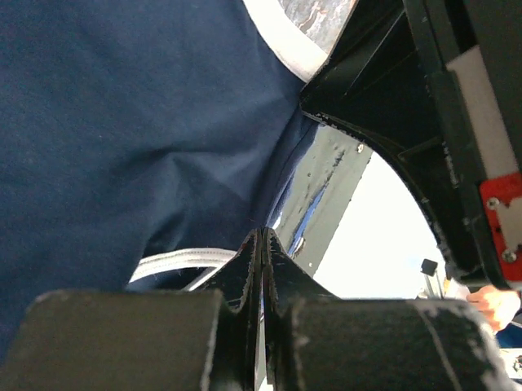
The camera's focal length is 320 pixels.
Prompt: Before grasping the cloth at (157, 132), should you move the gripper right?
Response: no

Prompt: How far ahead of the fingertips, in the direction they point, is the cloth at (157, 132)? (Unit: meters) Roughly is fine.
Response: 0.02 meters

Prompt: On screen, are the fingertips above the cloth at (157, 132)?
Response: no

